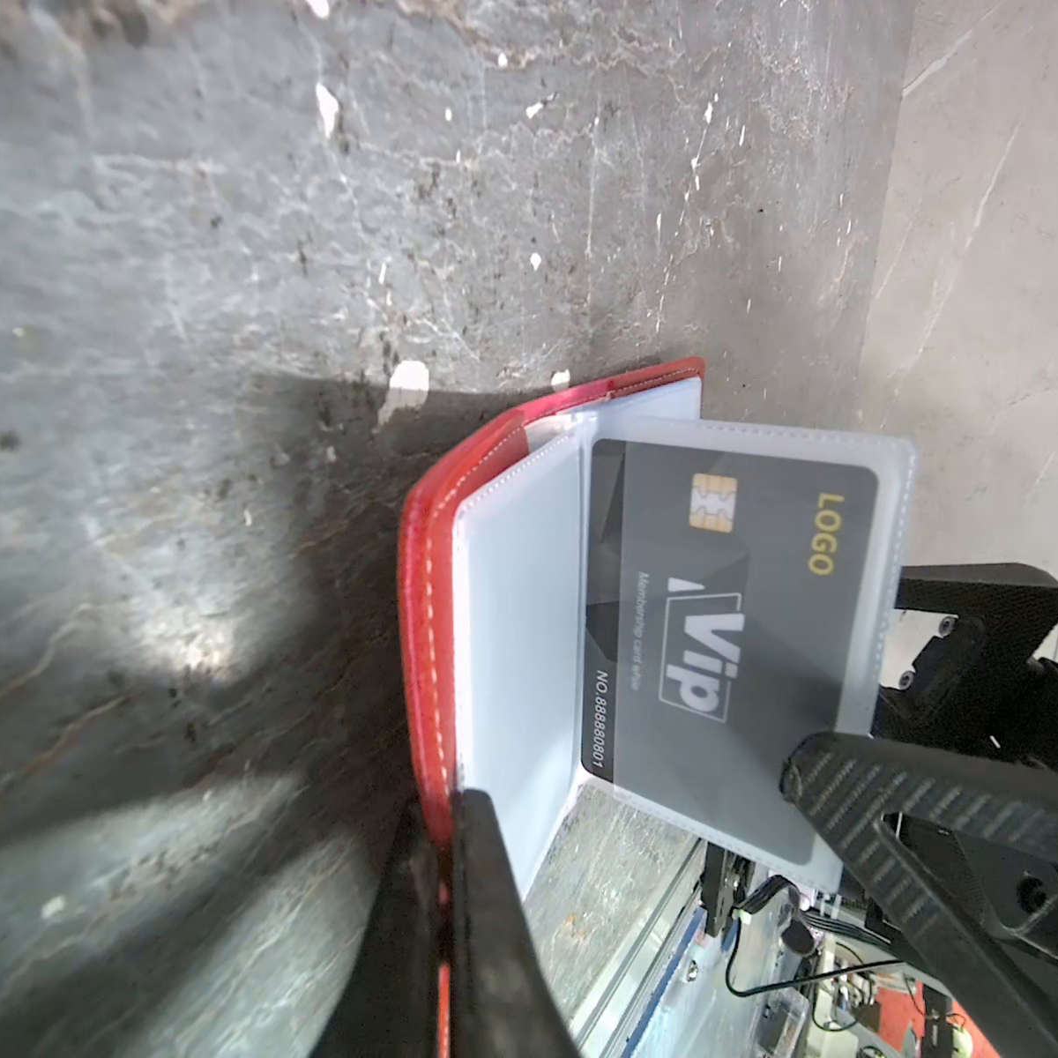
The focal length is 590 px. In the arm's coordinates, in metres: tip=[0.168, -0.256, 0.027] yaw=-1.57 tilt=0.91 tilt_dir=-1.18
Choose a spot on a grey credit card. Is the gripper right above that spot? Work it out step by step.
Grey credit card: pixel (728, 538)
Going straight down, the gripper lands at: (366, 797)
Error right in the picture ≈ 0.063 m
Error up in the picture ≈ 0.039 m
Picture right, in the arm's axes = (cos(yaw), sin(yaw)) = (cos(-1.57), sin(-1.57)) = (0.001, -1.000)
Picture up, in the arm's axes = (-sin(yaw), cos(yaw)) = (1.000, 0.001)
Move = error right · picture right + error up · picture up = 0.063 · (0.001, -1.000) + 0.039 · (1.000, 0.001) = (0.039, -0.063) m
Target = tip + move = (0.168, -0.256) + (0.039, -0.063) = (0.207, -0.319) m
Distance to move = √(0.039² + (-0.063)²) = 0.074 m
Lined up (within 0.02 m)? 0.074 ≥ 0.02, so no
